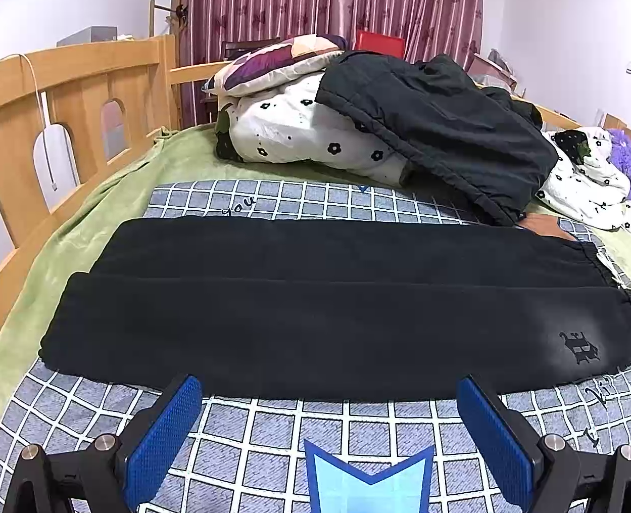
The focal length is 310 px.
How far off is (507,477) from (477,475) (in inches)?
8.16

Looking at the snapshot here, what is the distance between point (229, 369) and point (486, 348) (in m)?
0.272

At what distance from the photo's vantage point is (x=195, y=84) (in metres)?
1.895

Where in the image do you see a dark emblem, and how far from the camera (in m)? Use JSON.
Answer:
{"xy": [582, 347], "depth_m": 0.284}

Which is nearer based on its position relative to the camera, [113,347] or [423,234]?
[113,347]

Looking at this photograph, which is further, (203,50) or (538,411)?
(203,50)

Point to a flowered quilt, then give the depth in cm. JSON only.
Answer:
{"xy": [294, 134], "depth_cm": 61.5}

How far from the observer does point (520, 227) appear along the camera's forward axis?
0.560 m

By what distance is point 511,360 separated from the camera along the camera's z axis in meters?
0.283

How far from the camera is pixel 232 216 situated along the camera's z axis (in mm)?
490

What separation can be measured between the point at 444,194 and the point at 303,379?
0.505 m

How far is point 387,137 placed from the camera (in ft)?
1.760

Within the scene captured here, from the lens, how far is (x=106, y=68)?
1.773 ft

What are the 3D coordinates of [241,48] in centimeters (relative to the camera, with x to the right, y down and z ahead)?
(-53.1, -148.7, 181.1)

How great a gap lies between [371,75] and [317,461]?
650mm

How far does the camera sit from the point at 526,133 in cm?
51.3

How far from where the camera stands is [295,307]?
32.9 cm

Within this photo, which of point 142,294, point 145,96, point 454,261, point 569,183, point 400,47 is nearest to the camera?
point 142,294

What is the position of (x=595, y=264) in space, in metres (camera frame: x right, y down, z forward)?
(0.548, -0.002, 0.428)

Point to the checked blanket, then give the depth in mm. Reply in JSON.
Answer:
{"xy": [254, 483], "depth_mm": 196}
